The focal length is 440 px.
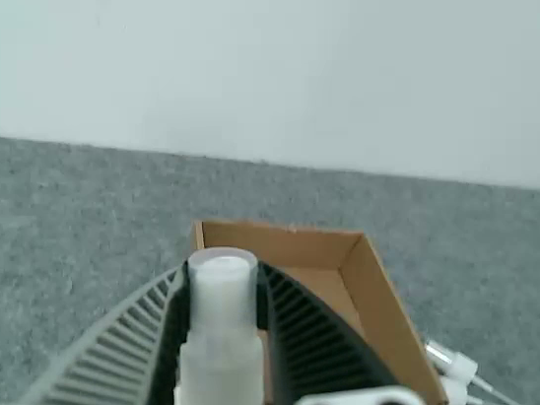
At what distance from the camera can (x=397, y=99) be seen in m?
0.638

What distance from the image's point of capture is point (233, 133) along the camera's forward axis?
2.091ft

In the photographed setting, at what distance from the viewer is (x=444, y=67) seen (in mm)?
603

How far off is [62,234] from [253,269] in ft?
1.204

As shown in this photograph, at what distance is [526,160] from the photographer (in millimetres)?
740

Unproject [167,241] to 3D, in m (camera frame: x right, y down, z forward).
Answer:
(-0.109, 0.042, 0.464)

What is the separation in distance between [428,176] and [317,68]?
0.909ft

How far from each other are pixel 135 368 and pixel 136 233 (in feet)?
1.286

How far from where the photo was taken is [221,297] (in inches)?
4.83

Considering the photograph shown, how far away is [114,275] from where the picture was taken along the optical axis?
1.354 ft

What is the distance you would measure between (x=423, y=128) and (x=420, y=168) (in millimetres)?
73

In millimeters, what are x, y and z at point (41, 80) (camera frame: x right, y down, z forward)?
(-277, -148, 533)

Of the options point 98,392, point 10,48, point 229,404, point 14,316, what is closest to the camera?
point 98,392

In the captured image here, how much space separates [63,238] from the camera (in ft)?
1.410

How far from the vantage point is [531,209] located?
0.697 metres

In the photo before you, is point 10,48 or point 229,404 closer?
point 229,404

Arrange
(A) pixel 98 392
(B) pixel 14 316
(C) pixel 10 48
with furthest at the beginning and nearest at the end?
(C) pixel 10 48 → (B) pixel 14 316 → (A) pixel 98 392

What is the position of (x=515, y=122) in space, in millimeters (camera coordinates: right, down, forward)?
(366, -119, 681)

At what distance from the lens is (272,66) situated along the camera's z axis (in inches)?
23.01

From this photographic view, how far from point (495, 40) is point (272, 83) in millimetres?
289

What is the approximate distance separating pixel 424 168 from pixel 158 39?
45.2cm

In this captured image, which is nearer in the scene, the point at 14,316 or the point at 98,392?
the point at 98,392

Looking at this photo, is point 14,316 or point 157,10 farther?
point 157,10
